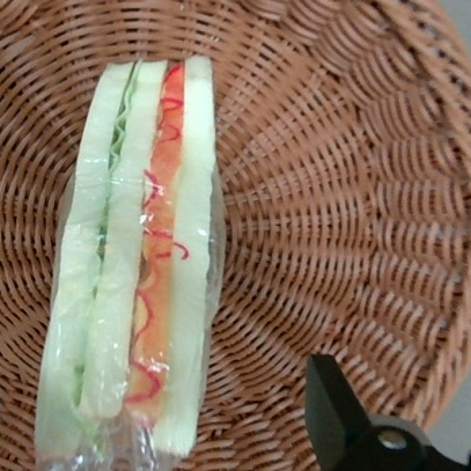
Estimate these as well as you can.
Right or left: which way would the sandwich at (133, 267) need to move to be horizontally centred in the frame? -> right
The sandwich at (133, 267): which way does the round reddish-brown wicker basket at (368, 173) have to move to get there, right or left? -> left
Image-space vertical direction needed to move the round reddish-brown wicker basket at (368, 173) onto the sandwich at (133, 267): up or down? -> down
The sandwich at (133, 267) is the goal; which way does the round reddish-brown wicker basket at (368, 173) move relative to the camera: farther or closer? -> closer
